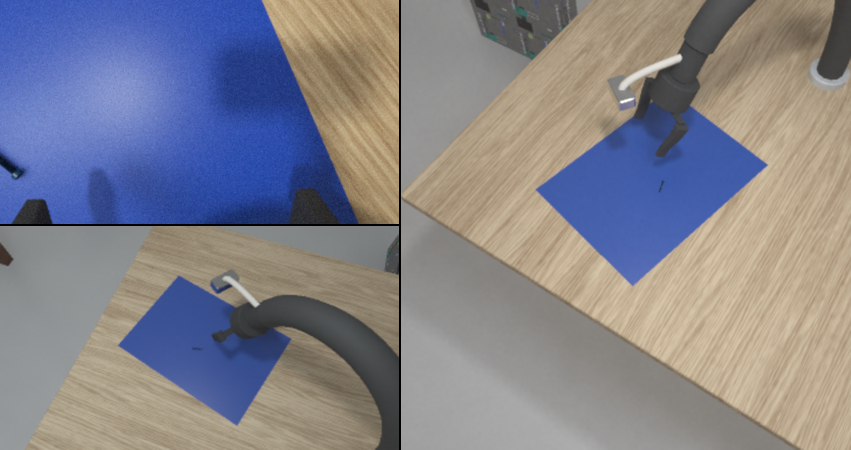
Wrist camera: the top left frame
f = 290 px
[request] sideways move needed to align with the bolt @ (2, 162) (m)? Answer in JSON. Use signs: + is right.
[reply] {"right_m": -0.099}
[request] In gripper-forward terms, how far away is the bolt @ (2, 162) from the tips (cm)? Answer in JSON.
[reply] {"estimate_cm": 4.6}
